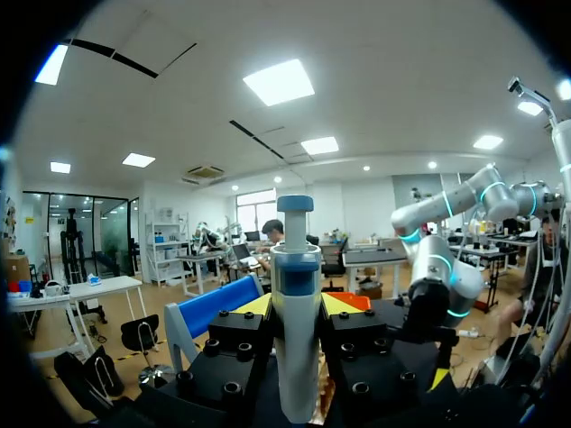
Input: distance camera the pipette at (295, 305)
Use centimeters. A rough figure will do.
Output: Around 8 centimeters.
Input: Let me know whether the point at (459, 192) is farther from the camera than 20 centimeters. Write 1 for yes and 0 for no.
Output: 1
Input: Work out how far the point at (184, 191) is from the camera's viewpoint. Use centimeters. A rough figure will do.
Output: Around 494 centimeters.
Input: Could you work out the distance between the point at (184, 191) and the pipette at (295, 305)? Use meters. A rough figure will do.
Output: Around 5.70 meters.
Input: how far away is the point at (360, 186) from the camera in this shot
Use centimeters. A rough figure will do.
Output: Around 524 centimeters.
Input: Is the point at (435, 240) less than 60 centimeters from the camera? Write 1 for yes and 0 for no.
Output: 1
